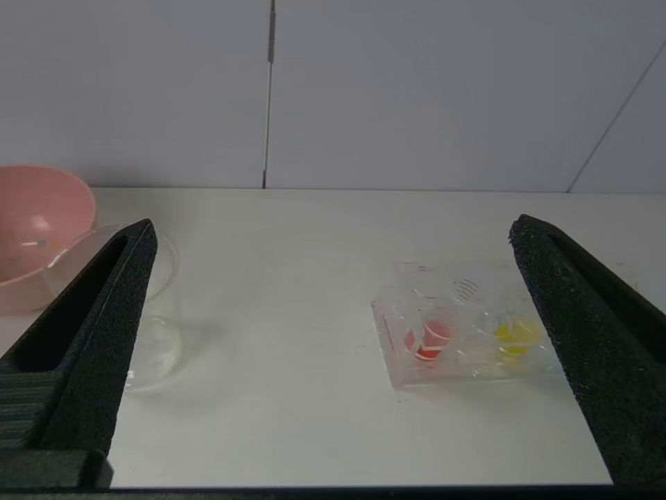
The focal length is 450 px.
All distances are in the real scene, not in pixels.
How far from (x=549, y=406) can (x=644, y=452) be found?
0.351 m

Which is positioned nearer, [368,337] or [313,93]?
[368,337]

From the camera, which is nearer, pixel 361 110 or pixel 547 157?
pixel 361 110

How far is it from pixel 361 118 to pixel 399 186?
4.47 inches

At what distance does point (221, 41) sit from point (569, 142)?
0.421 meters

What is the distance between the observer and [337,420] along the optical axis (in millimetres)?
349

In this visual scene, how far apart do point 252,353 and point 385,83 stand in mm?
296

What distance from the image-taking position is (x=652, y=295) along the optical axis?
0.498 meters

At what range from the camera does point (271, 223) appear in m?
0.488

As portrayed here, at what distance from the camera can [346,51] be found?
0.428 meters

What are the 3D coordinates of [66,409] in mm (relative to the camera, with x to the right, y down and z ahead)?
(-42, 25, 67)

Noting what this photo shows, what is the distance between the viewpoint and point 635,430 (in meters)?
0.078

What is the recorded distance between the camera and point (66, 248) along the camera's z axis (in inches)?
12.20

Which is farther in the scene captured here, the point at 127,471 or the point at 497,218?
the point at 497,218

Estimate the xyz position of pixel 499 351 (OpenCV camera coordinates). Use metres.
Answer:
(0.138, 0.084, 0.385)

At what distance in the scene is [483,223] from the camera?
54.3 cm

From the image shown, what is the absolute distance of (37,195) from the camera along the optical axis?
1.298ft

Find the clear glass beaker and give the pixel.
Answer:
(153, 340)
